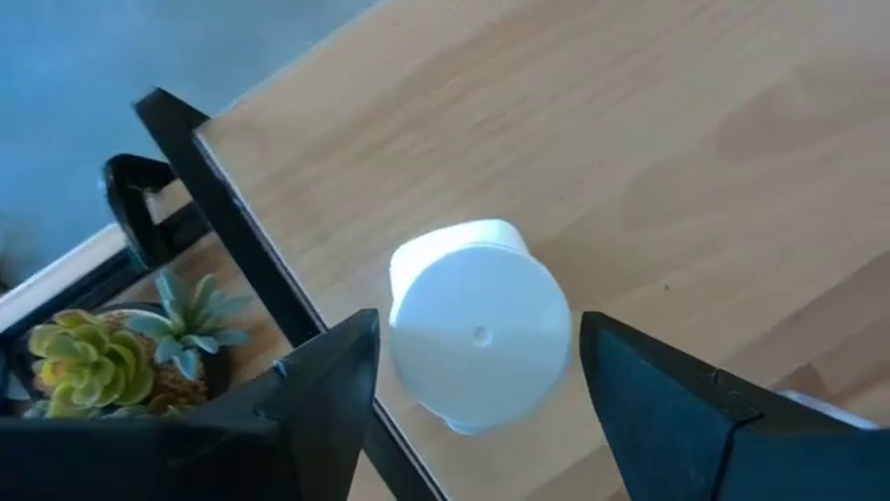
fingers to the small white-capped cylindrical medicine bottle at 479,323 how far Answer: My estimate: 0.015 meters.
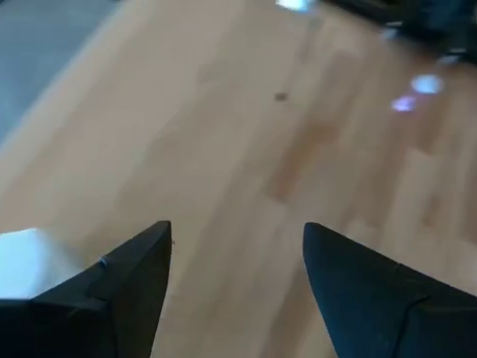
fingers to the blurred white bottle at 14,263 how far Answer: My estimate: 0.133 meters.
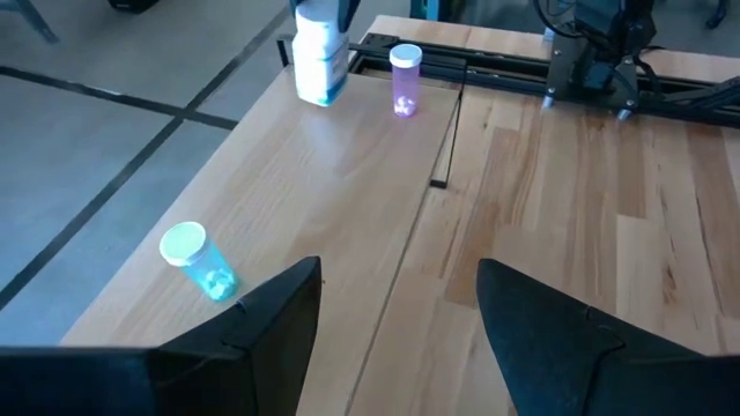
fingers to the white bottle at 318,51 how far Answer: My estimate: 0.272 meters.
